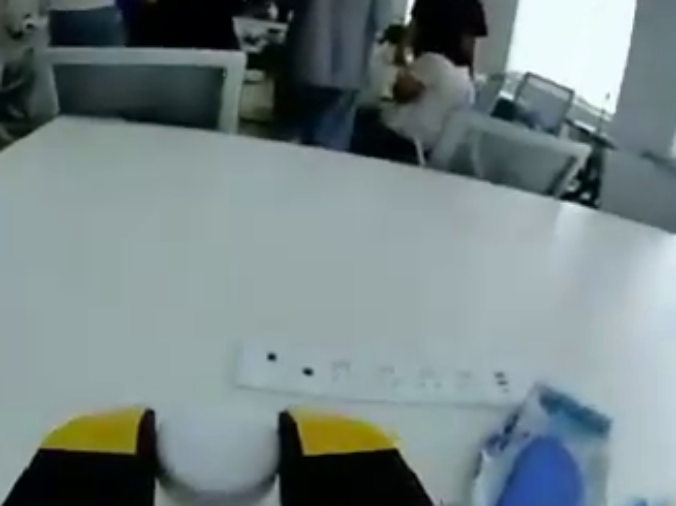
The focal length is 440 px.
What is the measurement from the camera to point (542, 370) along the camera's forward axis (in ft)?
1.396

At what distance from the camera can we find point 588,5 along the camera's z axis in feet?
10.009

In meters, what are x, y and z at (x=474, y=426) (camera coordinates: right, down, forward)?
(0.125, 0.150, 0.351)

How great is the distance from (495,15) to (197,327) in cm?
541.4

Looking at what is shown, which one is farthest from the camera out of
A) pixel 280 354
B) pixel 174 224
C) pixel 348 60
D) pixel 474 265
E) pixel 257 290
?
pixel 348 60

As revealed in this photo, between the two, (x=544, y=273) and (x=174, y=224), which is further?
(x=544, y=273)

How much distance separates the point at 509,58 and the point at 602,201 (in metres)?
3.894

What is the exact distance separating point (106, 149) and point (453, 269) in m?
0.570

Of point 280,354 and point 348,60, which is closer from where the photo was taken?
point 280,354

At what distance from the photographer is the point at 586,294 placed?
0.570 meters

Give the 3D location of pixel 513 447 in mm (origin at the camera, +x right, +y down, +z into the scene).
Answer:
(154, 162, 324)

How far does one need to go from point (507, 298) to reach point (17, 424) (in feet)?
1.729

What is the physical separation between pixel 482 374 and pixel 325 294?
18.5 centimetres

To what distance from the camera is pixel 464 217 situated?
68.9cm

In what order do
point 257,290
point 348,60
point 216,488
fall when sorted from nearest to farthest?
point 216,488, point 257,290, point 348,60

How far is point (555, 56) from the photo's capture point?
3.607m

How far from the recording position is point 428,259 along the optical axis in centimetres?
56.4

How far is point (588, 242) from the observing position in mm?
720

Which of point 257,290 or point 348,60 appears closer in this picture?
point 257,290

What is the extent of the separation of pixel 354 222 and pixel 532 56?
14.318 feet

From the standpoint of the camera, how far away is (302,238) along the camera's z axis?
1.780 ft

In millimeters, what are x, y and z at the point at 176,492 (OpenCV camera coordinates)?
(-35, 59, 89)

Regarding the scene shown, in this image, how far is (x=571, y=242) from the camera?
27.71 inches
